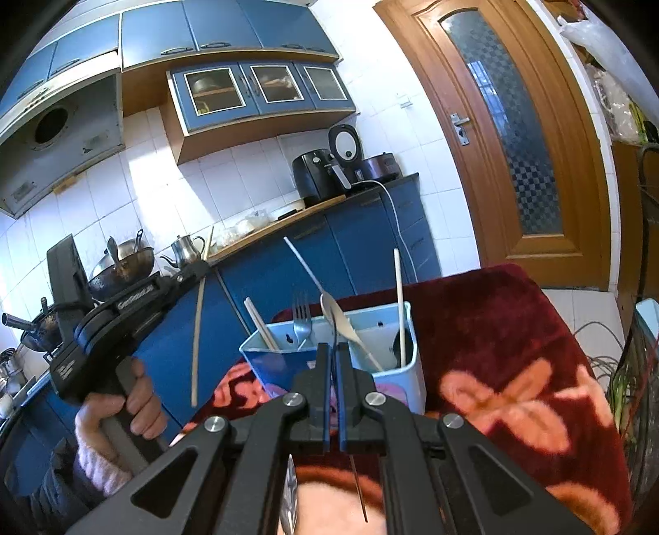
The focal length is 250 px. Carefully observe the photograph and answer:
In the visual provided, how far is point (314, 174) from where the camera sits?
1163 mm

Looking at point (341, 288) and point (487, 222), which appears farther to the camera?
point (487, 222)

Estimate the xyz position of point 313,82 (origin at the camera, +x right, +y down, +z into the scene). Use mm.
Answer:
(-100, -1198, 1131)

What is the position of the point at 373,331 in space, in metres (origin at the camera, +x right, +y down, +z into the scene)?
(0.046, 0.048, 0.261)

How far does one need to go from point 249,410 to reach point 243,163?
4.251ft

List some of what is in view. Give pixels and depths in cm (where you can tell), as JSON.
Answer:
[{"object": "holder", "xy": [288, 366], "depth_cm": 23.7}, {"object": "chopstick", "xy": [198, 325]}, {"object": "cloth", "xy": [515, 350], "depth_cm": 23.8}, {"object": "spoon", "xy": [340, 321], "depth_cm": 25.6}, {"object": "fork", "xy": [302, 321], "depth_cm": 28.6}]

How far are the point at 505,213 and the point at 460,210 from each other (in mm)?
285

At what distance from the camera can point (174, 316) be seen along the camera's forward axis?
0.623 metres

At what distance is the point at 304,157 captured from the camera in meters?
1.143

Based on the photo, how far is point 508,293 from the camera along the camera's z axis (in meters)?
0.334

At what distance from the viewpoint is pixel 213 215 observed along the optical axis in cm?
115.3

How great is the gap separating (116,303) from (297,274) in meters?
0.772

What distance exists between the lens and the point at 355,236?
42.09 inches

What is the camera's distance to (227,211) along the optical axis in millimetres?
1198

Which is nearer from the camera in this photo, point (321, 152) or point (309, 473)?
point (309, 473)

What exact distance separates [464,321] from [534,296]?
4.87 inches

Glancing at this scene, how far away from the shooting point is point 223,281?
72.3 cm

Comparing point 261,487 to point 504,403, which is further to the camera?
point 504,403
